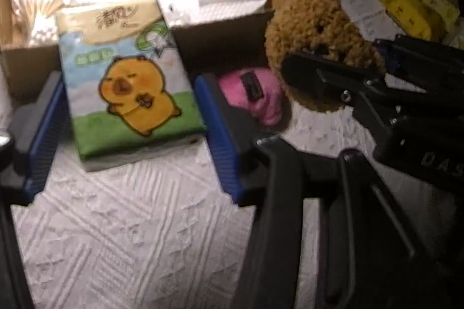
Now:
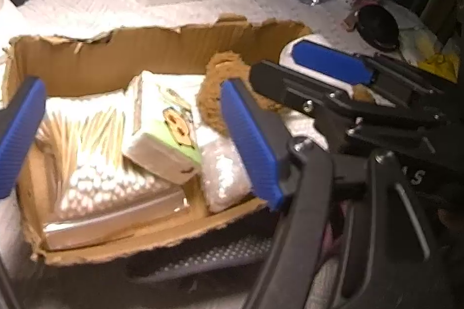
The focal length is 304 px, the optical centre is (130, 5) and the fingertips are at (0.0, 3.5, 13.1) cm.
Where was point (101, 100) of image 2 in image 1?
out of view
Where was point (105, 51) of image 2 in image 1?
out of view
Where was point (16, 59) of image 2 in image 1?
out of view
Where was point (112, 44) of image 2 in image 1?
out of view
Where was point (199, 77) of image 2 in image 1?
out of view
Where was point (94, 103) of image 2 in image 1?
out of view
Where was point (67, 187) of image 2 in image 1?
[29, 38]
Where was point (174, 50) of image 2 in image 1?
out of view
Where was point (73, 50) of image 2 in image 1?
out of view
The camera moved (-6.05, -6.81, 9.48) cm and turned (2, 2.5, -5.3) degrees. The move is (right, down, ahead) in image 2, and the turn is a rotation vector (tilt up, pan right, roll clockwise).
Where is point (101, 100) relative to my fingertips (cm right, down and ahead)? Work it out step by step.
In image 1: out of view, so can't triangulate
Estimated depth ≈ 18.1 cm
Right of the camera ≈ -1.8 cm
Down from the camera ≈ 5.9 cm
From the fingertips = (right, down, depth) − fingertips = (-1.8, 5.9, 18.1) − (0.0, 3.5, 13.1) = (-1.8, 2.4, 5.0) cm
Would the fingertips close on that exact spot? no
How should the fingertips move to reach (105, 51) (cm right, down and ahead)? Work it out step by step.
In image 1: out of view, so can't triangulate
Estimated depth ≈ 19.5 cm
Right of the camera = (x − centre x) × depth ÷ focal length = (105 − 130) × 19.5 ÷ 304 = -1.6 cm
Down from the camera = (y − centre y) × depth ÷ focal length = (51 − 5) × 19.5 ÷ 304 = 3.0 cm
From the fingertips = (right, down, depth) − fingertips = (-1.6, 3.0, 19.5) − (0.0, 3.5, 13.1) = (-1.6, -0.5, 6.4) cm
Would the fingertips close on that exact spot? no
